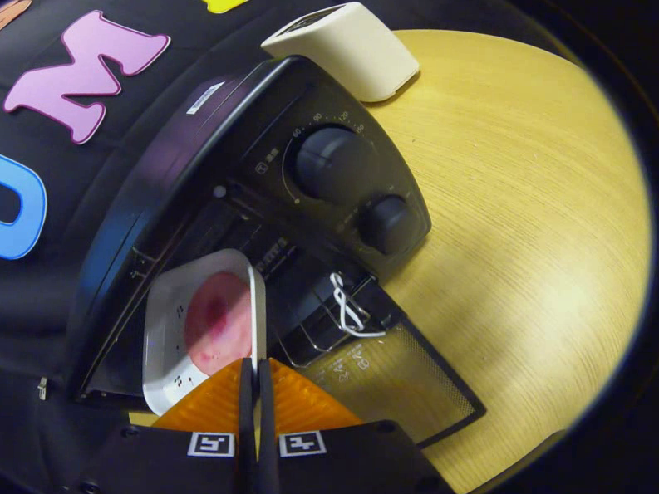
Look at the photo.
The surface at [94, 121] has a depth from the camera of 38.1cm.
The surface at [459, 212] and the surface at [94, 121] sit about 71.6cm from each other.
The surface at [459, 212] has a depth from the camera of 22.2cm.
